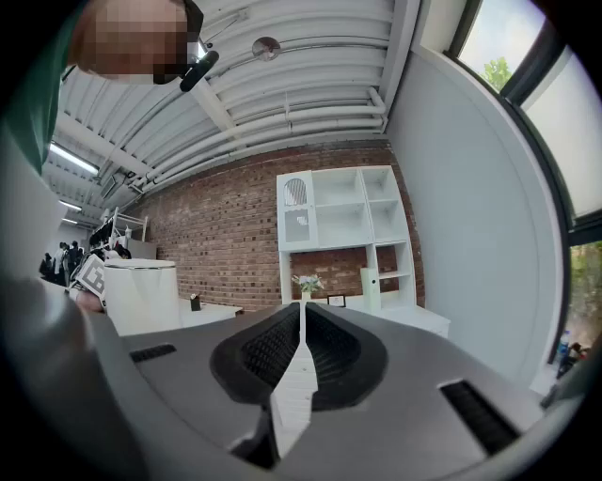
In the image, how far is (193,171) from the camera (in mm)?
1823

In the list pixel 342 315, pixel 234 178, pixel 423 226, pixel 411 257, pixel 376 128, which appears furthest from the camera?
pixel 234 178

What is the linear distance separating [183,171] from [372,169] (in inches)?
98.77

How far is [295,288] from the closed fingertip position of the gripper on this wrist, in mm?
1301

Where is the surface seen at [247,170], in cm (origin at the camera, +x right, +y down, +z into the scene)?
(-71.4, -82.6, 168.8)

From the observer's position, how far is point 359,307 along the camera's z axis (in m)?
1.025

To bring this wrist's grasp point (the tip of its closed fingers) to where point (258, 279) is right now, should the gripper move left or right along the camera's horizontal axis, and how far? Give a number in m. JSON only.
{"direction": "left", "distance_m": 0.451}

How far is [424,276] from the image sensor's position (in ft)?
3.780

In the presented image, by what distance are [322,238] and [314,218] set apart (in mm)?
293

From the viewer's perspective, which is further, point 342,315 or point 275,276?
point 275,276

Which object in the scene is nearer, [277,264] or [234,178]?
[277,264]

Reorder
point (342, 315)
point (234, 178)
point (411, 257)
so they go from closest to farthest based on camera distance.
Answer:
point (342, 315)
point (411, 257)
point (234, 178)

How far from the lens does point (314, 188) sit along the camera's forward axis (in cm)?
139.7

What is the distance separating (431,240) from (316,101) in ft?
6.439

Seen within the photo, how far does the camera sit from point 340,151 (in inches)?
61.11

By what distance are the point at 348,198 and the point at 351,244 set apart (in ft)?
1.771

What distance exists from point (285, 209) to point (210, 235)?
1.124m

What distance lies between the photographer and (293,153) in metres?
1.636

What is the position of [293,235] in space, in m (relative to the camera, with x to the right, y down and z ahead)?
(-0.068, 0.011, 1.079)

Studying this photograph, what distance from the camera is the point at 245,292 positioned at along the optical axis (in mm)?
1373

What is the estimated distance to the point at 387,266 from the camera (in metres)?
1.218

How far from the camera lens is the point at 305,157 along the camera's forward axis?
62.96 inches

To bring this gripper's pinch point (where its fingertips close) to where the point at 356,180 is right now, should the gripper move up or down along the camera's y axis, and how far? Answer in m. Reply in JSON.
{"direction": "up", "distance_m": 0.531}

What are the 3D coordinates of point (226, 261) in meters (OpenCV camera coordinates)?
(-0.865, 0.314, 1.474)

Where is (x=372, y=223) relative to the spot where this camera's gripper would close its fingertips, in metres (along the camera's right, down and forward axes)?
(0.536, -0.136, 0.914)

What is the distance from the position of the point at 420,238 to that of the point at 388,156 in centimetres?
104.7
